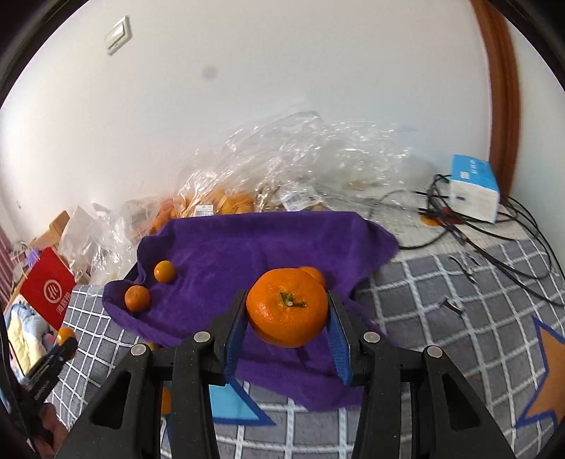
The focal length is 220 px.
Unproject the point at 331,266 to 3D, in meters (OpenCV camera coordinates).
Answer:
(0.051, 0.030, 0.249)

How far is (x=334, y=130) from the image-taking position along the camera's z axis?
306mm

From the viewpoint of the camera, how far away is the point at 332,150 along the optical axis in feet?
1.05

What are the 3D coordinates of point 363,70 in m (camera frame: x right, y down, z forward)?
(0.135, -0.299, 0.280)

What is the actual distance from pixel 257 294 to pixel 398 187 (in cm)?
31.6

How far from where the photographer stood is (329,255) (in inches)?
10.33

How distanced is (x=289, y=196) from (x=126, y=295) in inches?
11.29

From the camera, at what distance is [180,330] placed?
0.718 feet

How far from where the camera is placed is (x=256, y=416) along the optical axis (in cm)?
14.1

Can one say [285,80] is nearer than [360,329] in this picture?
No

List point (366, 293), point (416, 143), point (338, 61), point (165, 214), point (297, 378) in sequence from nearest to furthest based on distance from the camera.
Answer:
point (297, 378), point (366, 293), point (338, 61), point (416, 143), point (165, 214)

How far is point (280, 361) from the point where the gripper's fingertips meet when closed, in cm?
8.6

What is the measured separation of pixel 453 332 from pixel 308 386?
14.0 cm

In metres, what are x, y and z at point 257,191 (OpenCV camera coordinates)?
(-0.052, -0.086, 0.378)

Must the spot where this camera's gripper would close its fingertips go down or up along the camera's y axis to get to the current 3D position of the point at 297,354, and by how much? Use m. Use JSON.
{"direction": "down", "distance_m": 0.066}

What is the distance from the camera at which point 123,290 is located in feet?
0.83

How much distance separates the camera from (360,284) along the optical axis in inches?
8.86

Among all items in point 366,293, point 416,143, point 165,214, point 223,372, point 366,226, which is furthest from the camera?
point 165,214

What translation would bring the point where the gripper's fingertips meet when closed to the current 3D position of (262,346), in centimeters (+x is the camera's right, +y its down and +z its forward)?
(-2.5, 6.6, 6.1)

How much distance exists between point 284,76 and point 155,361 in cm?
42.0

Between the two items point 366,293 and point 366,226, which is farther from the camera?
point 366,226

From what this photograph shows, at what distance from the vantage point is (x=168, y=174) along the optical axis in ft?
1.50

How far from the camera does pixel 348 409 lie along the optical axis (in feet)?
0.43

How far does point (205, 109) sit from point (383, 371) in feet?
1.54

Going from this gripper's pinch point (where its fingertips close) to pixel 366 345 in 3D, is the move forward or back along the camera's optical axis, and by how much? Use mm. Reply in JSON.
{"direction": "back", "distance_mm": 60}

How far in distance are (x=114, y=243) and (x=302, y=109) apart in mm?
459

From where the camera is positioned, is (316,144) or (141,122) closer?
(316,144)
